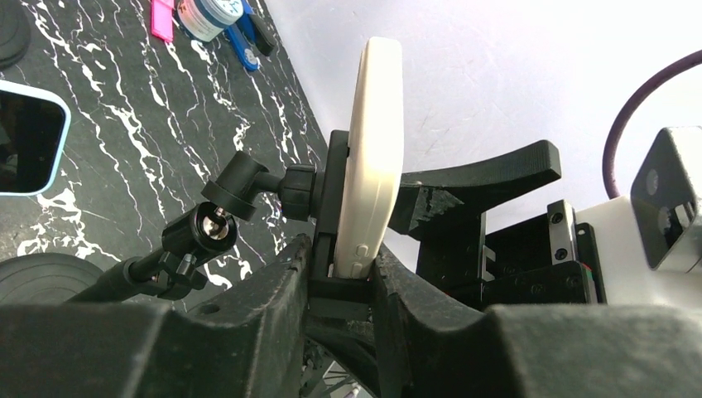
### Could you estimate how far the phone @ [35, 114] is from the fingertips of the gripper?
around 21.8 cm

